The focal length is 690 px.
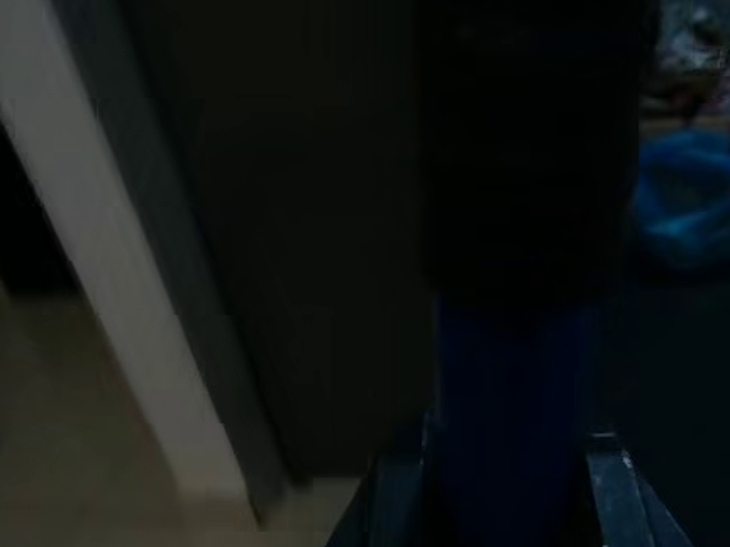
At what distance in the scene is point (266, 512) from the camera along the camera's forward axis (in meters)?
1.23

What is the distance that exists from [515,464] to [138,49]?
1.01 metres

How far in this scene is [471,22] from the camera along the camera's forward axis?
0.06 metres

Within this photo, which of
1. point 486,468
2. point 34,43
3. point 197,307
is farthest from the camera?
point 197,307

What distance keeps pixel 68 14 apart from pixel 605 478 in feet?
3.23

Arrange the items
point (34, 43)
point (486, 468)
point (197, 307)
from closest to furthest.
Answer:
point (486, 468), point (34, 43), point (197, 307)

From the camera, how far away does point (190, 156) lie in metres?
1.03

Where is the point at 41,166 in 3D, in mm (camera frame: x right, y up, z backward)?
(-438, 145, -985)

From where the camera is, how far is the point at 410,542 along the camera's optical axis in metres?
0.07

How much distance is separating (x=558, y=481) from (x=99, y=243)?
101.2cm

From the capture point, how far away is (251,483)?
3.916 feet

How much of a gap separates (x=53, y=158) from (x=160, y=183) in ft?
0.45

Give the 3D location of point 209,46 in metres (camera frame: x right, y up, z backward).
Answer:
(-0.205, 0.302, -0.947)

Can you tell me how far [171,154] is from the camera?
3.391 feet

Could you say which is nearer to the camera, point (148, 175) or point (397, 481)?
point (397, 481)

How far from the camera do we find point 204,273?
110.0cm

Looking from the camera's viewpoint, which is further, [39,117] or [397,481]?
[39,117]

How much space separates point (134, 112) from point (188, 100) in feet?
0.24

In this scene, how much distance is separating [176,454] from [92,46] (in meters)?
0.65

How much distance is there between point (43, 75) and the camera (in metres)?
0.93

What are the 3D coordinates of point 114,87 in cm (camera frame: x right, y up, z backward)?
(-33.2, 24.8, -95.9)

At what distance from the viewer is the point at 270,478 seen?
124.8cm

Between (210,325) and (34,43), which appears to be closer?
(34,43)
